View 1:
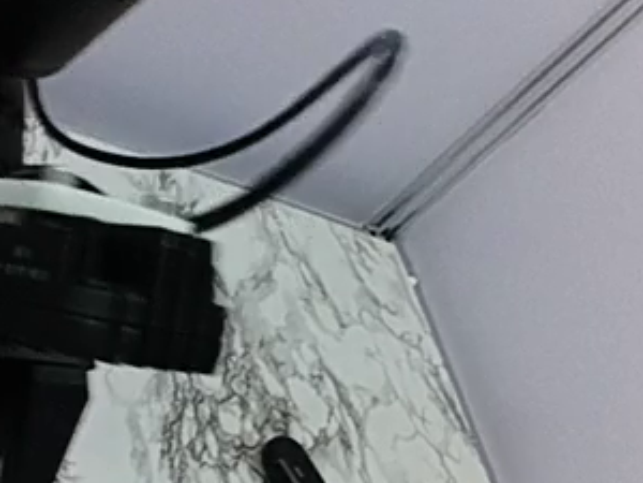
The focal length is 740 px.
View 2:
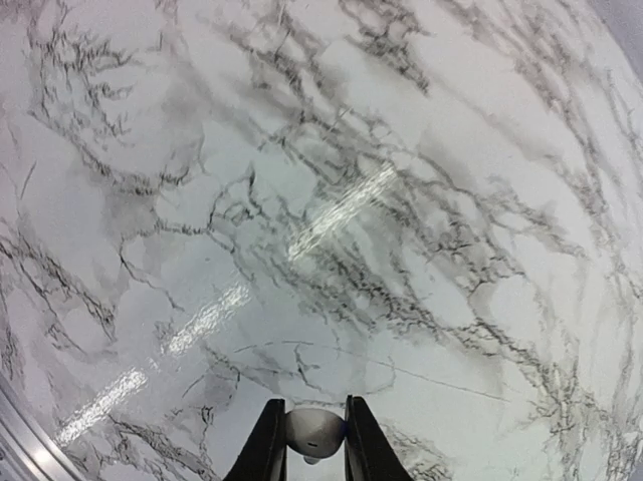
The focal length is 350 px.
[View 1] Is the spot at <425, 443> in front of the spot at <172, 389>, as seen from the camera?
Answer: No.
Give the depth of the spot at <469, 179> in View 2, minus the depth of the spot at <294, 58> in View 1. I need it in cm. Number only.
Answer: -54
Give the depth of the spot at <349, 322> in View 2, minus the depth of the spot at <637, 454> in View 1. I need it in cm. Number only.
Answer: -48
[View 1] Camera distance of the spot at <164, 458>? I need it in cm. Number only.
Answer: 50
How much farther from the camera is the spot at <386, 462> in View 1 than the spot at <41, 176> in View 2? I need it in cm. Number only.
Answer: 48
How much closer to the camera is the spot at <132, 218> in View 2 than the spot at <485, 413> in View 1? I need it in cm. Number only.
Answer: 64
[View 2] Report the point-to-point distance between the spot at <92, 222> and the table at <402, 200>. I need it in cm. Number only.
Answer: 20
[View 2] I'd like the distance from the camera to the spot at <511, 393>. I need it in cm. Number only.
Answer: 22
